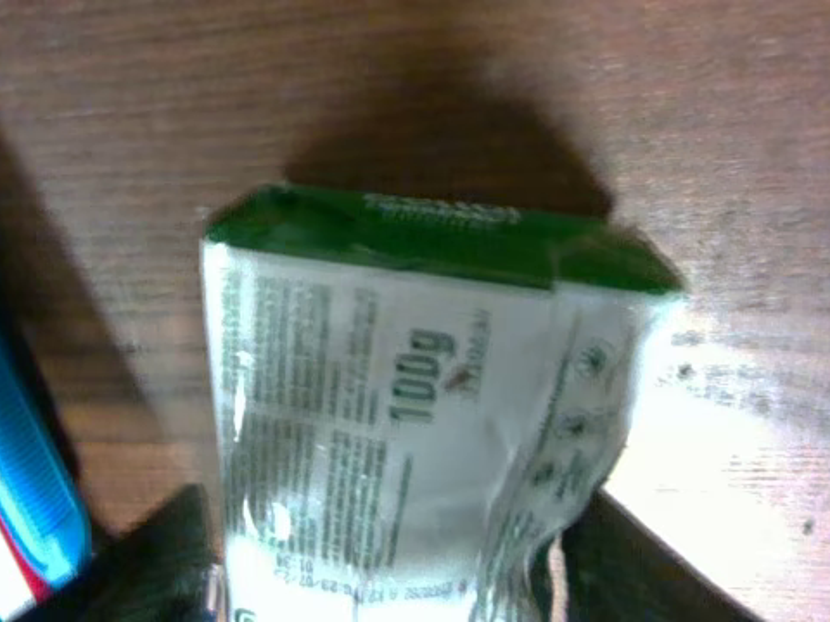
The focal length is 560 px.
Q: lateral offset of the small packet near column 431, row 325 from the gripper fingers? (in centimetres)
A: Right: 0.7 cm
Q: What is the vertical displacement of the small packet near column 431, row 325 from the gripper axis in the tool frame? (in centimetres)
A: Up: 4.5 cm
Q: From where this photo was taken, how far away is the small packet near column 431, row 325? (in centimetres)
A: Roughly 5.8 cm
